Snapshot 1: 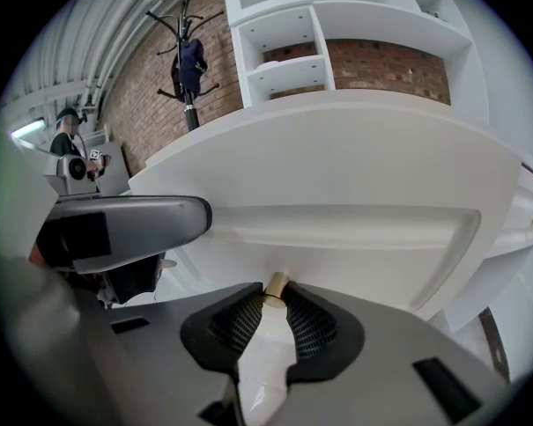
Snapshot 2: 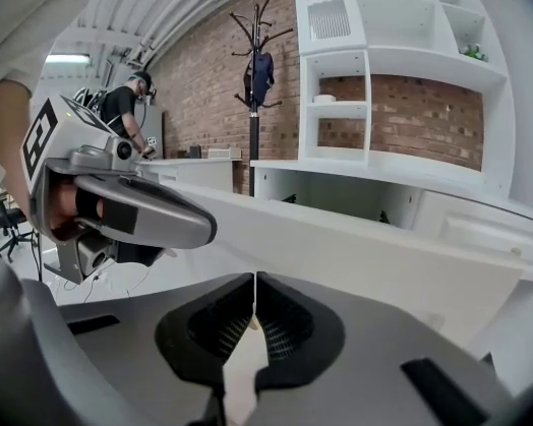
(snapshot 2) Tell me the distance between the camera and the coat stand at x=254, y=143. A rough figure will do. About 31 inches.
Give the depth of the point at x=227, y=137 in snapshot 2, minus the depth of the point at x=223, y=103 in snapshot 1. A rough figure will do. 23 inches.
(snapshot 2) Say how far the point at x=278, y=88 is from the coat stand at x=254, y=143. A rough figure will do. About 21 inches.
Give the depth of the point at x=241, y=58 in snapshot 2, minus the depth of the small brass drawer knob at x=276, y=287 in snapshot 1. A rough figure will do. 33 inches.
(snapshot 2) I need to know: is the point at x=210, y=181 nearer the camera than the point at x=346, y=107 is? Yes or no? No.
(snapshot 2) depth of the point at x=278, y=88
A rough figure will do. About 36 inches.
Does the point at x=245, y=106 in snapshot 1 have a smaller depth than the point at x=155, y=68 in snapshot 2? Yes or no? Yes.
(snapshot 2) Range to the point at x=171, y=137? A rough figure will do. About 70 inches.
